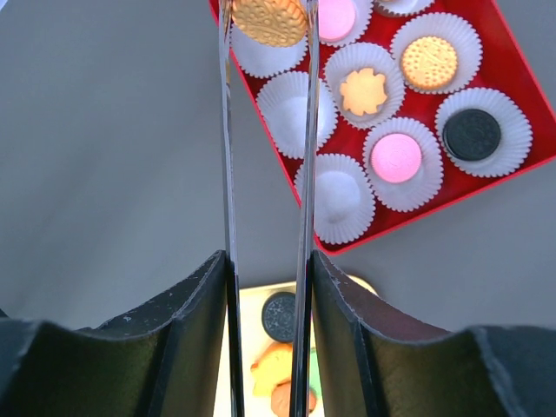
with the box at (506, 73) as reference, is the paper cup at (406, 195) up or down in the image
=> down
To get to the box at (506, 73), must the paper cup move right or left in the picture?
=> right
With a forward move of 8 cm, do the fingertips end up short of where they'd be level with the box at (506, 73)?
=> yes
